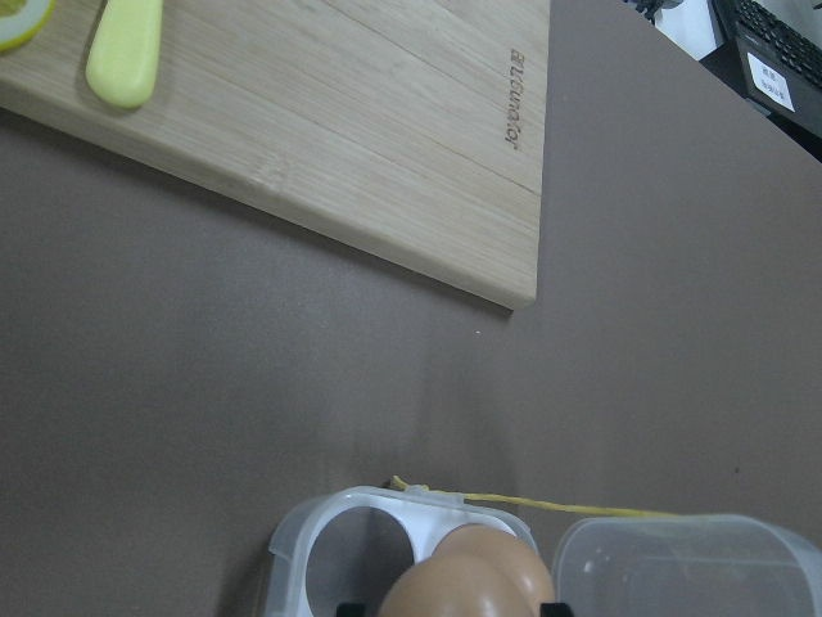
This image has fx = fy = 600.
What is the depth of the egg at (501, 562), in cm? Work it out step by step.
Physical size: about 4.0 cm
Endpoints: (452, 532), (553, 594)
Apparent size = sqrt((553 - 452)^2 + (594 - 532)^2) = 119 px
Distance = focal length * physical size / apparent size = 600 * 4.0 / 119 = 20.2 cm
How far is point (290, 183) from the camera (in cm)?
24.7
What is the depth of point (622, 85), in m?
0.437
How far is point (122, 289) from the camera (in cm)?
21.7
